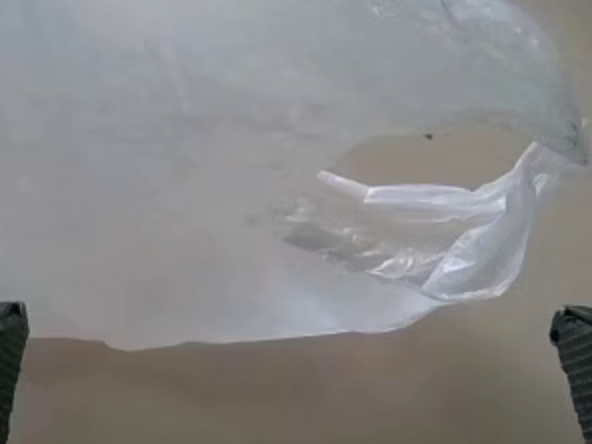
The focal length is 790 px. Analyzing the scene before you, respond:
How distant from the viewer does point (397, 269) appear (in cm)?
12.3

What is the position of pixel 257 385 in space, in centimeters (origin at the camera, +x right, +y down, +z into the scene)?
(-0.7, 2.9, 14.1)

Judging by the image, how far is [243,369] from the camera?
0.143 metres

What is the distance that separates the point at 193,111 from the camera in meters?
0.108

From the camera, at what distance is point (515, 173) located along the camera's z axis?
113 millimetres

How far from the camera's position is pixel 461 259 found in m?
0.112

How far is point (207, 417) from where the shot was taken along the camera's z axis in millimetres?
134

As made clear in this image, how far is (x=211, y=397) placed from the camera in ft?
0.449

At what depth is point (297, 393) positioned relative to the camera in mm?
143

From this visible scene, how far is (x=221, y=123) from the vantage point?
10.9cm
